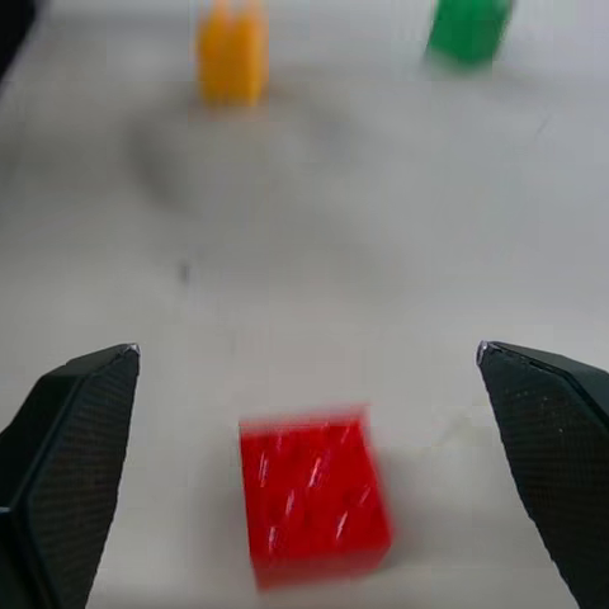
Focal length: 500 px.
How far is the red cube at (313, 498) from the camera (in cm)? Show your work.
Physical size: about 2.9 cm
Edge pixels: (246, 507), (380, 490)
Apparent size = sqrt((380 - 246)^2 + (507 - 490)^2) = 135 px
Depth = focal length * physical size / apparent size = 500 * 2.9 / 135 = 10.7 cm
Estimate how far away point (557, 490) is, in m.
0.076
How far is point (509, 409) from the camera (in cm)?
9.1
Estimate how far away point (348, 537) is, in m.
0.103
